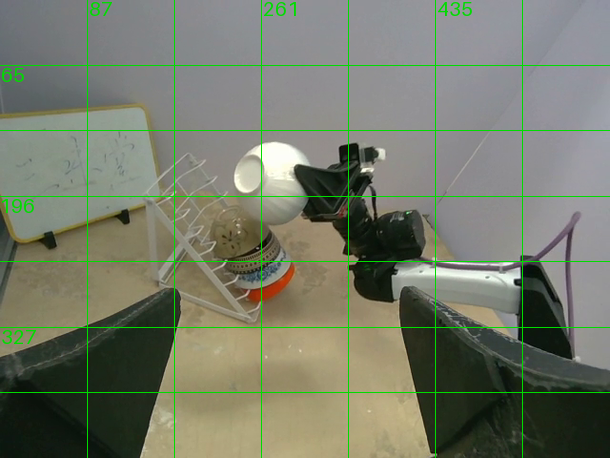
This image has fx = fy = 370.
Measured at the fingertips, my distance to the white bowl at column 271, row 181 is 34 cm.
